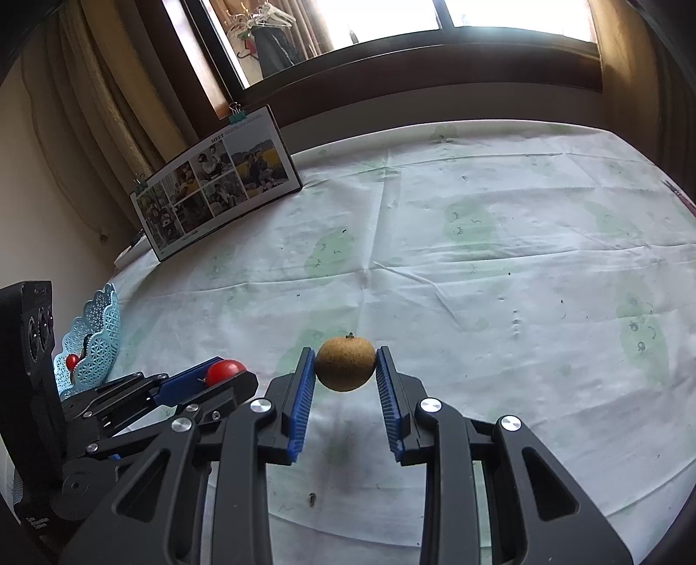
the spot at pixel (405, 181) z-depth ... 0.28 m
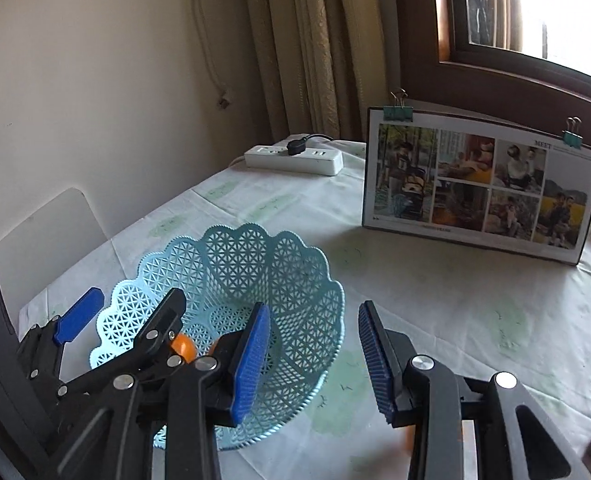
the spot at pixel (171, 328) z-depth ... 0.14 m
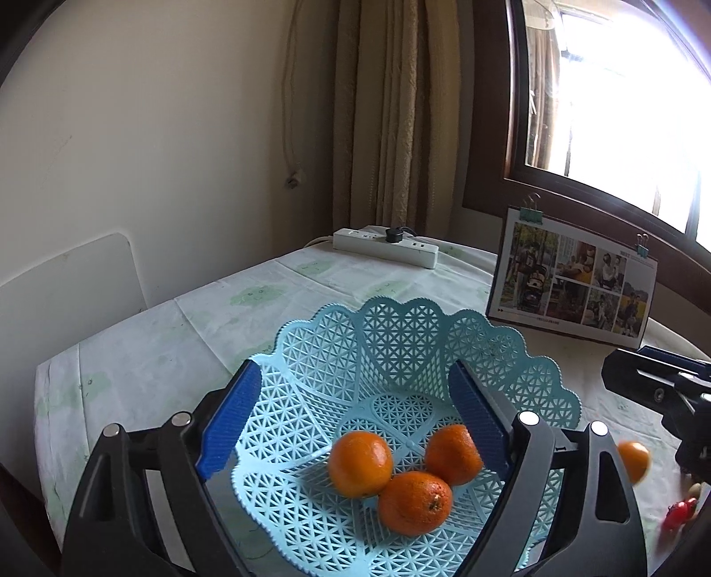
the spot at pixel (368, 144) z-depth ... 0.69 m
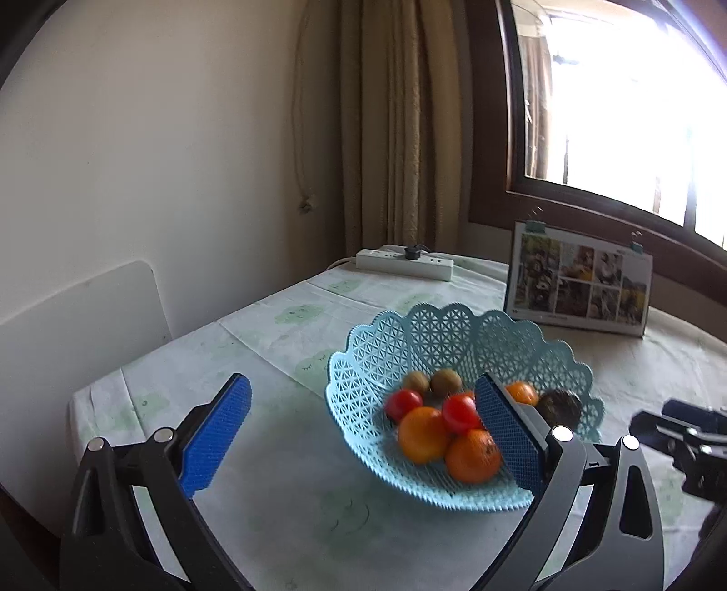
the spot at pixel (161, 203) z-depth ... 0.46 m
